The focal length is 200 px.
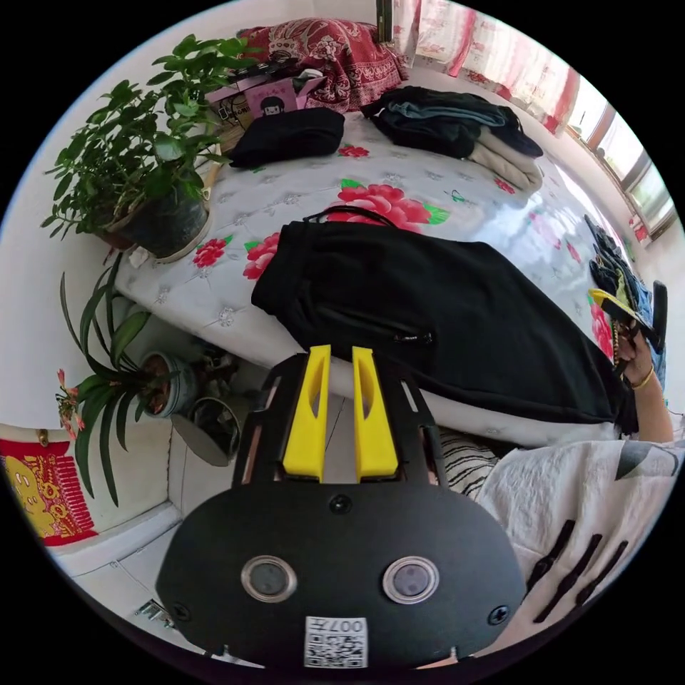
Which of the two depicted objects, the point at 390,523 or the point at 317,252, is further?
the point at 317,252

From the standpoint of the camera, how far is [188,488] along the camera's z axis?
83.5cm

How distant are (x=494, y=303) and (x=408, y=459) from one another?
283 millimetres

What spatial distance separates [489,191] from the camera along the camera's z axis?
0.321 m

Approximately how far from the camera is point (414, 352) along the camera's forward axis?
0.224m

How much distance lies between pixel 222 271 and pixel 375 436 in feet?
1.074

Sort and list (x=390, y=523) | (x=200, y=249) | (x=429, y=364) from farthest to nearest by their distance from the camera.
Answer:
(x=200, y=249)
(x=429, y=364)
(x=390, y=523)

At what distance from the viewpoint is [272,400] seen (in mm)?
83

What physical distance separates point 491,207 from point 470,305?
0.309m

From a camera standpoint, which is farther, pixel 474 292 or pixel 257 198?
pixel 257 198

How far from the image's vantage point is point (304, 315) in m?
0.221

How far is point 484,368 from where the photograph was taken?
0.226 m

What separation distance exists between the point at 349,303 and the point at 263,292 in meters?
0.098

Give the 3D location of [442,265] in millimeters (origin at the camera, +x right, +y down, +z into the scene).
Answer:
(132, -110, 238)

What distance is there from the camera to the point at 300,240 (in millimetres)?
224

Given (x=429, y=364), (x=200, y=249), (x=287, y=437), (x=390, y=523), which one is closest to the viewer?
(x=390, y=523)

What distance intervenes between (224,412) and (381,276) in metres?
0.829

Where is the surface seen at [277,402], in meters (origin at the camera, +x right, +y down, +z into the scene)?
(-0.029, 0.024, 0.083)

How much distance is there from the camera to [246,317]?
25.6 cm

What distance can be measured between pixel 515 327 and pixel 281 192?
18.58 inches

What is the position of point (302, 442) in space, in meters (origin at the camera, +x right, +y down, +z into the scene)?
(-0.016, 0.035, 0.068)

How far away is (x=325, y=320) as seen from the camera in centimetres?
22.7

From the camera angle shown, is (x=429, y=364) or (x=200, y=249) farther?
(x=200, y=249)
